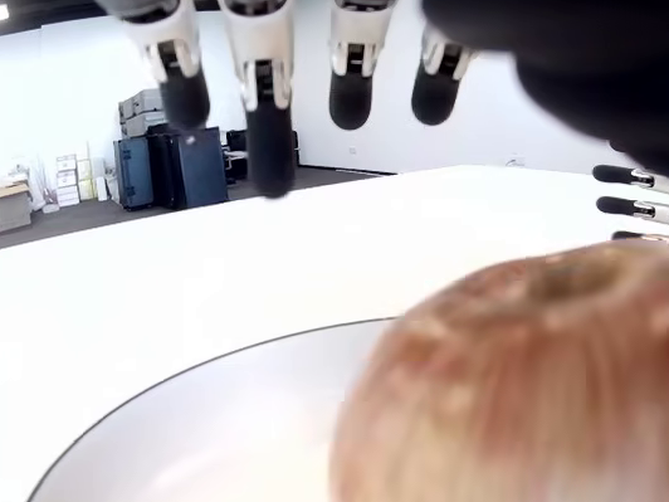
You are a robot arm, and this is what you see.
Judging by eye, pixel [55, 427] is 7.2 inches from the camera.
The depth of pixel [355, 347] exceeds that of the plate at [182, 463] by 1.7 inches.
Pixel [13, 404] has a depth from the camera of 7.7 inches.
The camera's distance to pixel [345, 354] comes out to 6.6 inches.
Looking at pixel [302, 440] and pixel [191, 252], what sits nearer the lens is pixel [302, 440].
In camera coordinates, pixel [228, 471] has a depth of 5.2 inches.
Pixel [55, 427] lies at a distance from pixel [13, 404] of about 1.4 inches.
